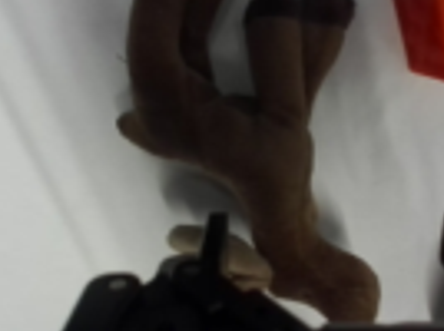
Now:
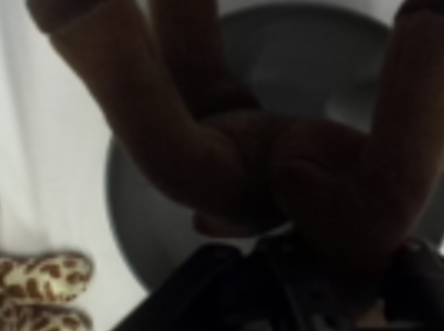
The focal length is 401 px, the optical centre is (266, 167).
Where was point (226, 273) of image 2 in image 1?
on the gripper
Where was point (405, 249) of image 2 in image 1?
on the gripper
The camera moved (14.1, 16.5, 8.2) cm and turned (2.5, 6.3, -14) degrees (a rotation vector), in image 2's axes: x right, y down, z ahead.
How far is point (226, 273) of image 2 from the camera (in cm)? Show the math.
In image 1: it moves with the camera, so can't triangulate
Depth ≈ 10.9 cm
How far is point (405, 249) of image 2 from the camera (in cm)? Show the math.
In image 1: it moves with the camera, so can't triangulate
Depth ≈ 11.7 cm
